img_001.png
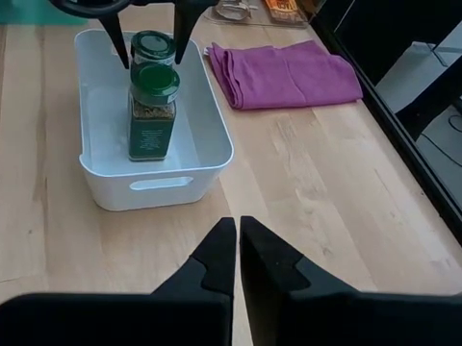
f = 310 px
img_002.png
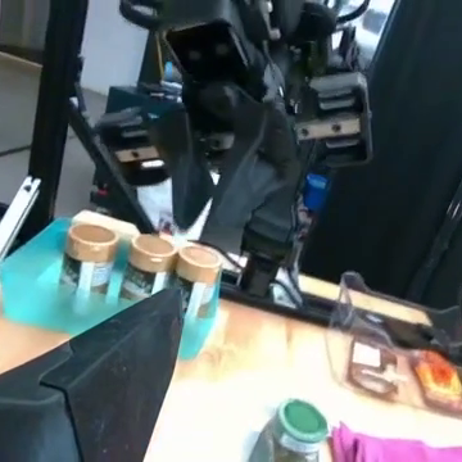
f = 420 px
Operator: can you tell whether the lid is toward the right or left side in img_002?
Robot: Right
